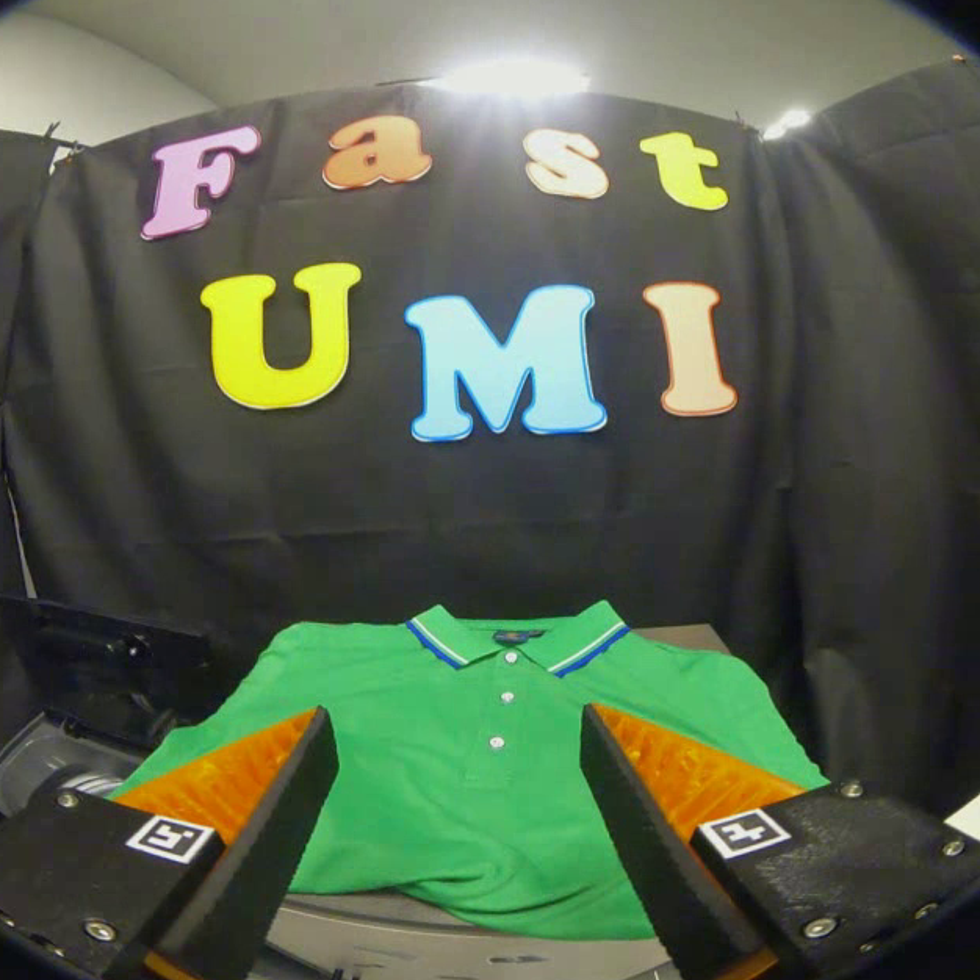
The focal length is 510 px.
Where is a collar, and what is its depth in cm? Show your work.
Position in the image: (575, 639)
Edge pixels: (422, 643), (621, 636)
Size in the image = √((621 - 422)² + (643 - 636)²) = 199 px
Physical size ≈ 15.6 cm
Distance from the camera = focal length × physical size / size in the image = 510 × 15.6 / 199 = 40.0 cm
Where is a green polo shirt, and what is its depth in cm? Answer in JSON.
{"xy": [464, 827], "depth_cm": 20.4}
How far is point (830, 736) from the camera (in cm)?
69.8
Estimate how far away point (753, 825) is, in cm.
6.4
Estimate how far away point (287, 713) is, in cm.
29.7
